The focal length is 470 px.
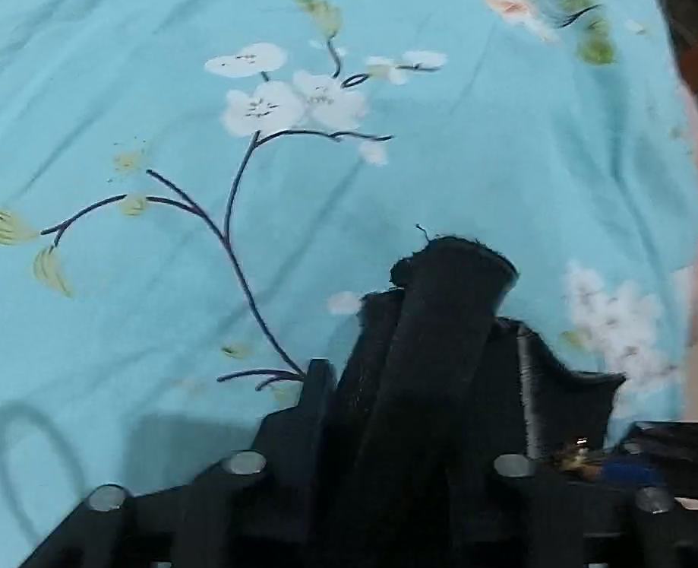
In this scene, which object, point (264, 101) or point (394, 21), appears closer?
point (264, 101)

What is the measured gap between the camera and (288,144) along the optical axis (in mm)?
146

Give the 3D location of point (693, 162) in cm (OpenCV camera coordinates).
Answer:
(22.3, -7.6, 23.5)

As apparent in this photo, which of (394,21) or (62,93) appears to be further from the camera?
(394,21)

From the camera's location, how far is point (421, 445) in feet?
0.28

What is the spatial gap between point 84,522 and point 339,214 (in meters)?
0.11

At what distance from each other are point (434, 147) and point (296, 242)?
6.7cm

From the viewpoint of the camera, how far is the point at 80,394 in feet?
0.35

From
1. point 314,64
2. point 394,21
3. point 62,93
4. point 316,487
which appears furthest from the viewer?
point 394,21

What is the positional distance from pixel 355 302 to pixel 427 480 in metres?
0.07

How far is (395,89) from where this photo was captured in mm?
167

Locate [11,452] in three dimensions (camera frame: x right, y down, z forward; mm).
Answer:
(-91, 46, 96)

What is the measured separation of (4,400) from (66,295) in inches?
1.38

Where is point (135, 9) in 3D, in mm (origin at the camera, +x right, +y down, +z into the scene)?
(-80, -98, 136)

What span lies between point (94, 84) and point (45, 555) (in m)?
0.13

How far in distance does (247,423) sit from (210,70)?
4.47 inches

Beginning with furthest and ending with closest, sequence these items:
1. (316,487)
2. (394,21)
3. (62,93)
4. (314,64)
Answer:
1. (394,21)
2. (314,64)
3. (62,93)
4. (316,487)

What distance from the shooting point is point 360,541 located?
7.5cm

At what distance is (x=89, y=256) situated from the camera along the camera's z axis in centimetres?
11.6

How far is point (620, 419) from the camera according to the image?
167 mm

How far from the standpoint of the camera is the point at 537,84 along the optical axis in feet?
0.64

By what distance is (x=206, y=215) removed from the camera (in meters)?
0.13

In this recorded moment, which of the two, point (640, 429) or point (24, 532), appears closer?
point (24, 532)
